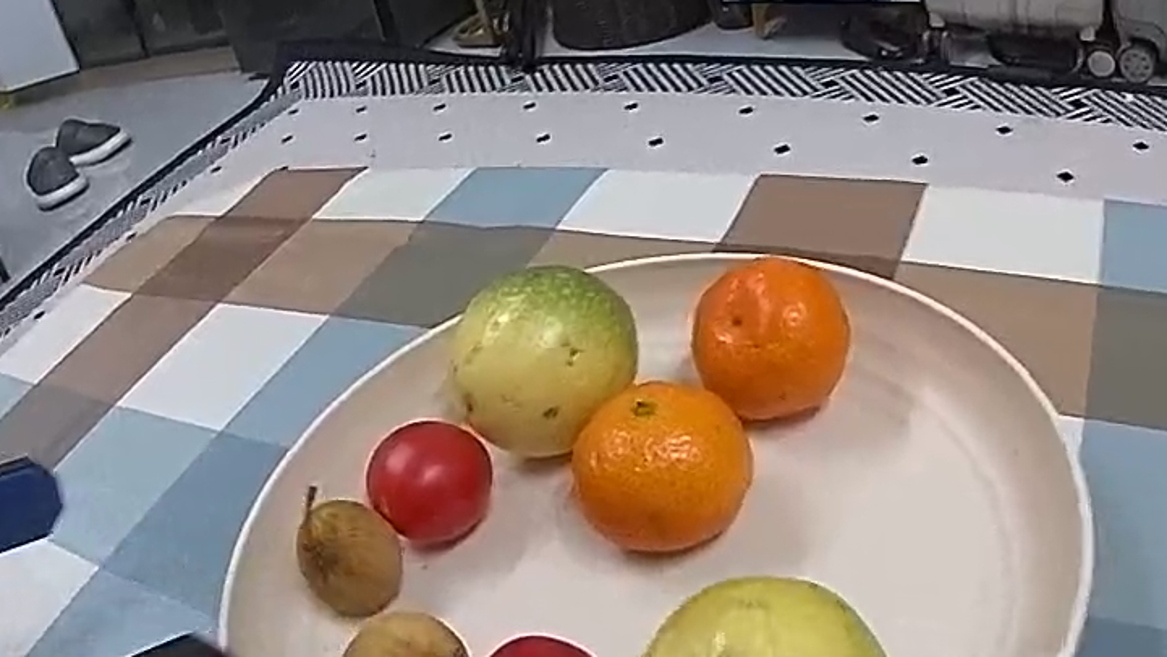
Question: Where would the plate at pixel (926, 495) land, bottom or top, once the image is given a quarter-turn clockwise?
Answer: bottom

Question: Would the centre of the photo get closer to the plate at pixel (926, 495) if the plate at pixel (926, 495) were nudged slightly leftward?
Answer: yes

